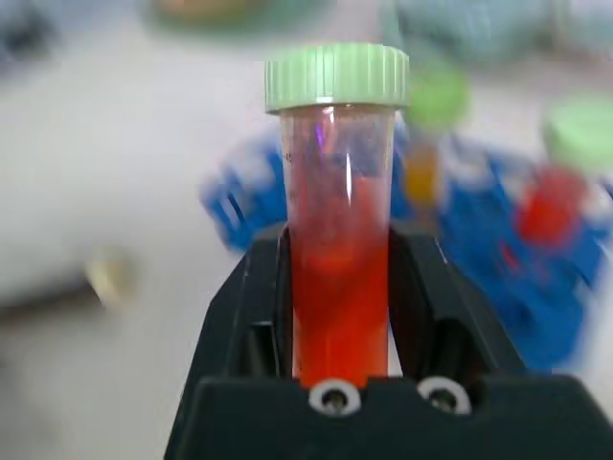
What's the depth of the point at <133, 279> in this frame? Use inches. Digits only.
11.1
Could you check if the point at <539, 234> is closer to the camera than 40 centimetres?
Yes
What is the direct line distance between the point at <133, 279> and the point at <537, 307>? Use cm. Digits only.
26.2
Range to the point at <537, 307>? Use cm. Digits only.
18.8
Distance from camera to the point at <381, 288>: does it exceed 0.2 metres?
No
